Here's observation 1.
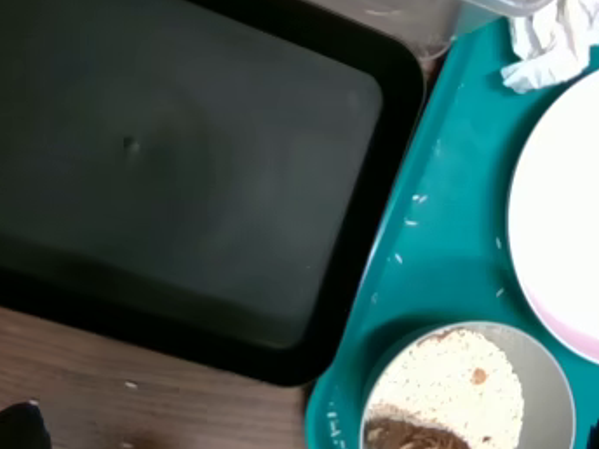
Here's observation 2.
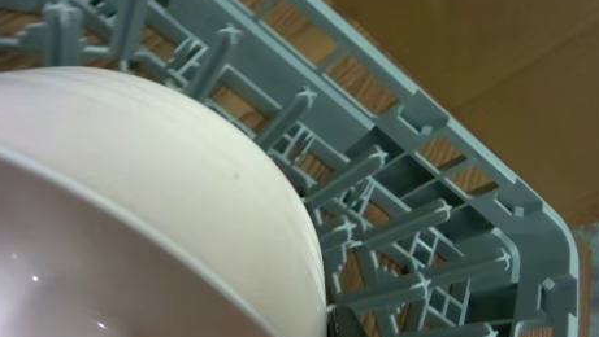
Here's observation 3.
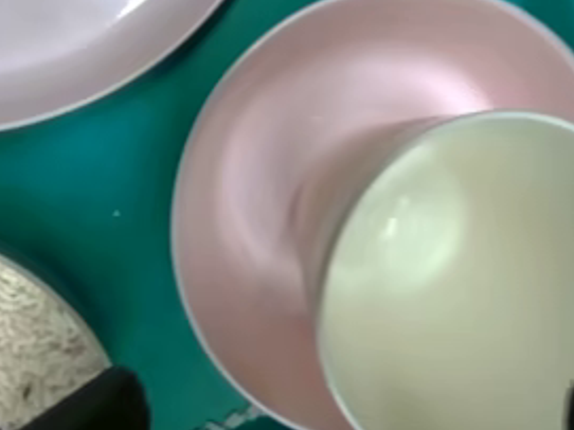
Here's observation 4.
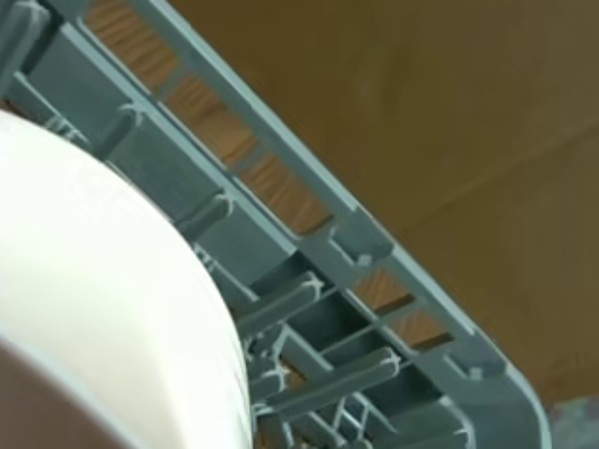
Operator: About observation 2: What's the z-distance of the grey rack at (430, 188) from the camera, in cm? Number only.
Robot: 31.2
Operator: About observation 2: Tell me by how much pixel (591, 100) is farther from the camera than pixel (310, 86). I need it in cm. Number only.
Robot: 8.8
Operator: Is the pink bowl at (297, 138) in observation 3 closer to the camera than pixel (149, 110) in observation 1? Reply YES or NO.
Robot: YES.
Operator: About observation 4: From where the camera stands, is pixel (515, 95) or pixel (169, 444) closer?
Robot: pixel (169, 444)
